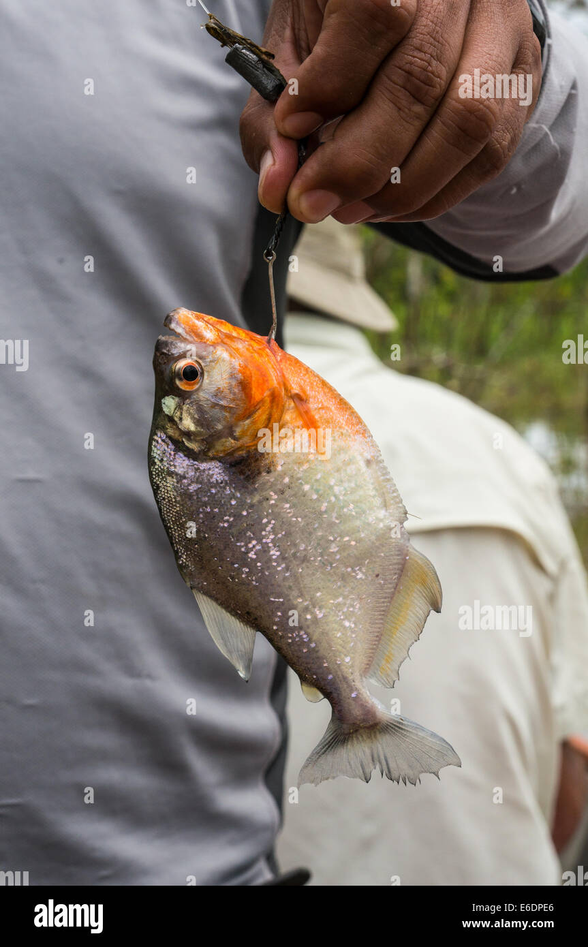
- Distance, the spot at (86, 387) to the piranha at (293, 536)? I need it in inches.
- Around 5.9 inches
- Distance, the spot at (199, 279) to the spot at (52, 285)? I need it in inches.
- Around 2.3 inches
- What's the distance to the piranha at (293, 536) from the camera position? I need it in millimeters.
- Around 417 millimeters
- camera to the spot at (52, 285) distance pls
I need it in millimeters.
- Around 518 millimeters
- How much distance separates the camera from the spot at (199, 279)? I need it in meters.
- Around 0.540 meters
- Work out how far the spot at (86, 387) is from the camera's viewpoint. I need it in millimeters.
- Around 532 millimeters
